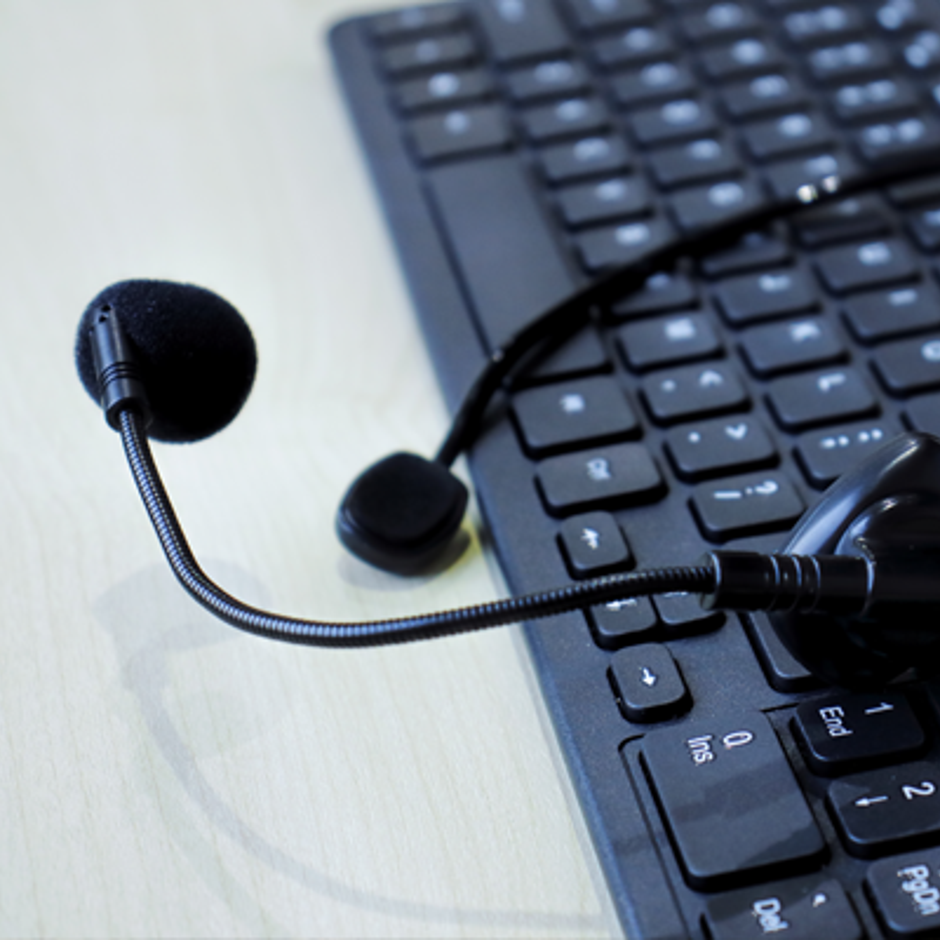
Prompt: How much is the width of the foam microphone windscreen? Use inches. No need to be exact.
Response: About 1 inch.

Prompt: Can you measure the keyboard key near column 729, row 802 to the foam microphone windscreen near column 177, row 353? Use inches. No need to be exact.
Response: 4 inches or so.

